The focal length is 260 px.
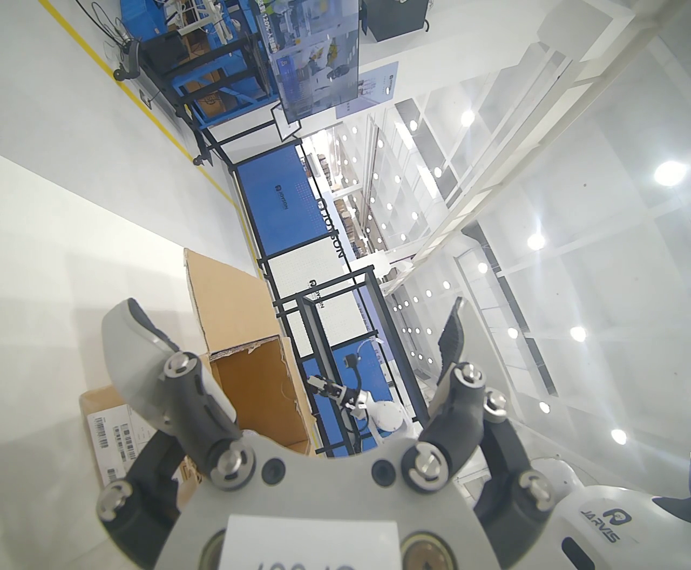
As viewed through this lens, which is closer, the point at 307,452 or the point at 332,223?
the point at 307,452

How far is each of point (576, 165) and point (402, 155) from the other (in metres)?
2.943

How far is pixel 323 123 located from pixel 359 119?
42.93 inches

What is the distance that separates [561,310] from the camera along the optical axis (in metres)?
4.308

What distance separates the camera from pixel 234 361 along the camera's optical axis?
55.7 cm

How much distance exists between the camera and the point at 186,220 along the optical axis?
6.745 ft

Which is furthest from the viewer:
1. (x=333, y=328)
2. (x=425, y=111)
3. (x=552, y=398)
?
(x=552, y=398)

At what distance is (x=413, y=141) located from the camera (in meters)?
4.771

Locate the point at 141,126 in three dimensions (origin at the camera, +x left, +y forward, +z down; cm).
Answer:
(139.4, 181.5, -121.2)

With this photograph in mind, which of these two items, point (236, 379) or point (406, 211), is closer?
point (236, 379)

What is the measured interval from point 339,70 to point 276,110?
0.815 m

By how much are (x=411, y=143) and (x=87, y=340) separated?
5.604m

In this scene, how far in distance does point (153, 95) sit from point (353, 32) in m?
1.787

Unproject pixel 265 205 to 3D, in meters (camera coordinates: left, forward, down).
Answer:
(0.914, 3.662, -1.201)

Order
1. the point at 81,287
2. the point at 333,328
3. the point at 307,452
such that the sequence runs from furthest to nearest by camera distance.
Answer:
the point at 333,328, the point at 307,452, the point at 81,287

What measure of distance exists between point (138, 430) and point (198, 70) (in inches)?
126.23

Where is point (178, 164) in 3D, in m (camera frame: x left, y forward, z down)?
(1.340, 2.225, -1.109)

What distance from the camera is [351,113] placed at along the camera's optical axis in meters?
3.579

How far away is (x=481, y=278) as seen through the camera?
5406mm

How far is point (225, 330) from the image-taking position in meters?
0.318

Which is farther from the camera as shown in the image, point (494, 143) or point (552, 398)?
point (552, 398)

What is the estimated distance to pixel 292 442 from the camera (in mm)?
530

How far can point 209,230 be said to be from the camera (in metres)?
2.427
